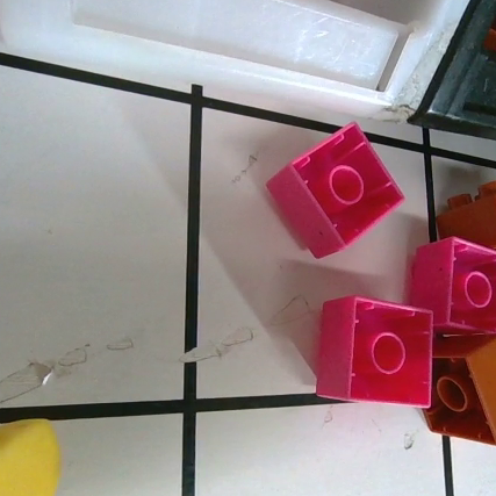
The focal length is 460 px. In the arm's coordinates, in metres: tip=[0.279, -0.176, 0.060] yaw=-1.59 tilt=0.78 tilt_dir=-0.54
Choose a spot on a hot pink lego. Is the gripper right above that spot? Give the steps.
Hot pink lego: at (461, 279)
Where the gripper would land: (207, 417)
Error right in the image ≈ 0.085 m
Error up in the image ≈ 0.046 m
Image right, in the arm's axes = (cos(yaw), sin(yaw)) = (cos(-1.59), sin(-1.59)) = (-0.019, -1.000)
Image up, in the arm's axes = (-sin(yaw), cos(yaw)) = (1.000, -0.019)
Move = error right · image right + error up · image up = 0.085 · (-0.019, -1.000) + 0.046 · (1.000, -0.019) = (0.044, -0.086) m
Target = tip + move = (0.279, -0.176) + (0.044, -0.086) = (0.323, -0.262) m
Distance to move = √(0.044² + (-0.086)²) = 0.097 m
Lined up (within 0.02 m)? 0.097 ≥ 0.02, so no
